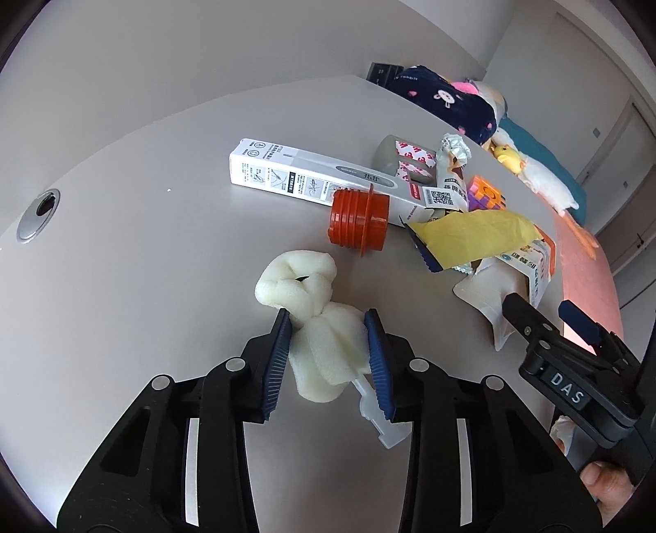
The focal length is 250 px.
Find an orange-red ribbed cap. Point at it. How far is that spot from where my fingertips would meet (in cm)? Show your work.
Where the fingertips would meet: at (329, 326), depth ~ 13.1 cm
Orange-red ribbed cap: at (359, 217), depth ~ 13.3 cm
Ahead = object depth - fingertip depth = 13.3 - 13.1 = 0.2 cm
Right of the fingertips ~ 1.6 cm
Down from the fingertips ~ -5.8 cm
Total distance = sqrt(ahead**2 + right**2 + down**2) = sqrt(0.2**2 + 1.6**2 + (-5.8)**2) = 6.0 cm
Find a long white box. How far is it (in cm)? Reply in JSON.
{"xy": [308, 176], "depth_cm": 16.2}
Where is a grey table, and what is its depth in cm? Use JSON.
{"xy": [123, 254], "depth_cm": 12.1}
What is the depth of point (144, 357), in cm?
9.7
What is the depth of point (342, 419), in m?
0.107
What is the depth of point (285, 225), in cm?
16.4
